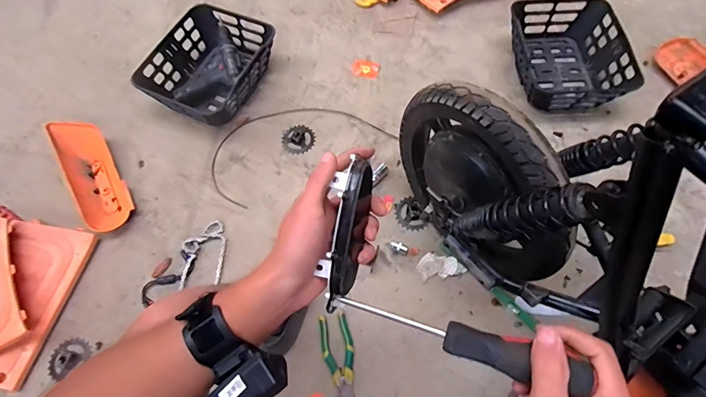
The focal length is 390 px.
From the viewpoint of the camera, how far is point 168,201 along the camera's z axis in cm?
95.4

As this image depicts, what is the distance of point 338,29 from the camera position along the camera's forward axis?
1.179m

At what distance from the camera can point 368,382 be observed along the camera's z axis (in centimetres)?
76.9

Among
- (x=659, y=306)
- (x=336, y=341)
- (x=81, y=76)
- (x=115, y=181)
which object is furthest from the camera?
(x=81, y=76)

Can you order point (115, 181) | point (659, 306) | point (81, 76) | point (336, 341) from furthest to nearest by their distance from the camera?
1. point (81, 76)
2. point (115, 181)
3. point (336, 341)
4. point (659, 306)

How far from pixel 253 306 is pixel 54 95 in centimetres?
115.9

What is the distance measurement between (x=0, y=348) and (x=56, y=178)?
1.344 feet

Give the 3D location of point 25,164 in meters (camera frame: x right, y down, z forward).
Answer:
(-0.833, -0.086, 0.984)

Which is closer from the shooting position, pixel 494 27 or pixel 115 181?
pixel 115 181

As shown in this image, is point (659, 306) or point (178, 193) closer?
point (659, 306)

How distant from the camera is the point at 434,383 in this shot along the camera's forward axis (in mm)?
770

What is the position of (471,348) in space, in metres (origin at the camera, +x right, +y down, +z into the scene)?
(0.091, 0.116, 0.297)

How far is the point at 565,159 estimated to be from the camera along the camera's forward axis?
0.607 metres

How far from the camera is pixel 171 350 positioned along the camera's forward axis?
320mm

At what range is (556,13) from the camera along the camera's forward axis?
108.6 centimetres

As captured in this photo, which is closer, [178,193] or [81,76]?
[178,193]

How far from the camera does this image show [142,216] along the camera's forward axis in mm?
930

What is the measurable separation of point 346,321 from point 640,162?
0.623 metres

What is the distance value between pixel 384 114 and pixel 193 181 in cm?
52.6

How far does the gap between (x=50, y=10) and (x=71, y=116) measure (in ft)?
1.607

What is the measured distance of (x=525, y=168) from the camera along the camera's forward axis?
0.534 meters

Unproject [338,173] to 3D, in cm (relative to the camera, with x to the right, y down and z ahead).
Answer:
(-1.3, -2.2, 35.0)

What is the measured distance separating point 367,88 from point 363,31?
0.213 m
